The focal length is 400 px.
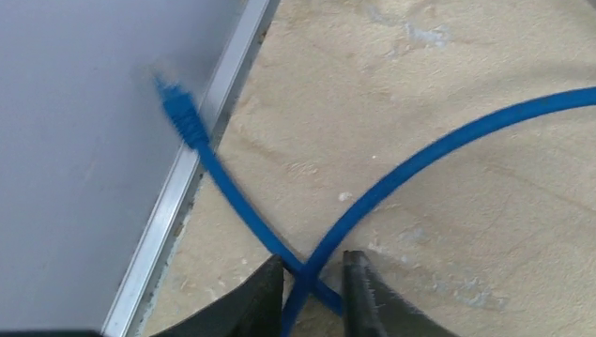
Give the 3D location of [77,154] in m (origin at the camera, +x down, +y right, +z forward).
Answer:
(-0.005, -0.082, 0.161)

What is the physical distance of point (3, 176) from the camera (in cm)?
13.8

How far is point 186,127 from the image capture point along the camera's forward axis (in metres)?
0.177

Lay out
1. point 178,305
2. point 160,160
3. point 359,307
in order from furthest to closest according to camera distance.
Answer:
point 160,160
point 178,305
point 359,307

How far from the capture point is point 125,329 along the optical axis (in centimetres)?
16.9

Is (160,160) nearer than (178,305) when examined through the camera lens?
No

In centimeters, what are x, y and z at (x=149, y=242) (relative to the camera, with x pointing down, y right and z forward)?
(3.2, -6.2, 17.6)

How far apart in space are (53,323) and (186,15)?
142 mm

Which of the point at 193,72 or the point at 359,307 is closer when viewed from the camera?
the point at 359,307

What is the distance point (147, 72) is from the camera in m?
0.179

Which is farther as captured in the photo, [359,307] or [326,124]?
[326,124]

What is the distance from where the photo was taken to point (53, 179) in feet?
0.510

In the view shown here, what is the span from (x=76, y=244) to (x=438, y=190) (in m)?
0.148

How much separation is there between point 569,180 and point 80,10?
7.07 inches

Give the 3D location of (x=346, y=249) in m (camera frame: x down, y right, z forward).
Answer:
(0.031, 0.019, 0.151)

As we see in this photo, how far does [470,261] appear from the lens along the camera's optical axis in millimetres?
140

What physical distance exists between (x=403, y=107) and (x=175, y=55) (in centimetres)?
10.4

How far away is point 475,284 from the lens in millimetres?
138

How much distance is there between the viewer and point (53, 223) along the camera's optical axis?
161mm

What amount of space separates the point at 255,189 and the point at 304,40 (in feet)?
0.214

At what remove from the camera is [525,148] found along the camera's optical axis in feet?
0.468

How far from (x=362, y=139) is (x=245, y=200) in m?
0.052

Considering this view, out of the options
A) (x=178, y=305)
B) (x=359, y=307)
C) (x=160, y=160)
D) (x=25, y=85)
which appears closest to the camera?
(x=359, y=307)
